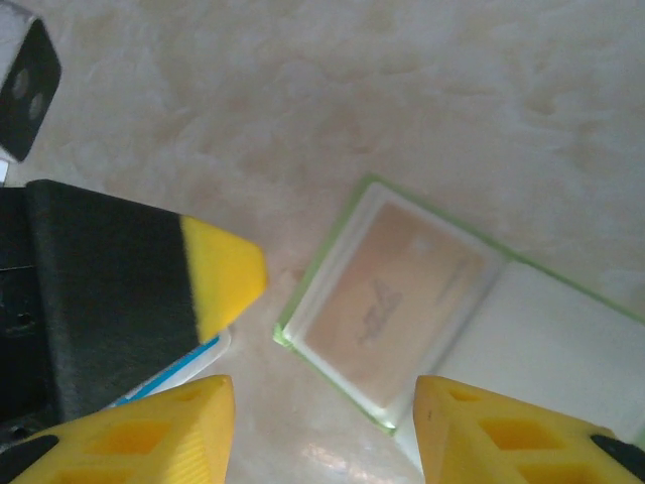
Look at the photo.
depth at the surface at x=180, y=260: 0.105 meters
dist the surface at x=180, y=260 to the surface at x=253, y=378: 0.143 meters
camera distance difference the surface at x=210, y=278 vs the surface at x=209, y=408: 0.034 meters
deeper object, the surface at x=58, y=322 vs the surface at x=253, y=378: The surface at x=253, y=378
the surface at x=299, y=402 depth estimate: 0.214 meters
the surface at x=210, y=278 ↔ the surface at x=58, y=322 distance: 0.036 meters
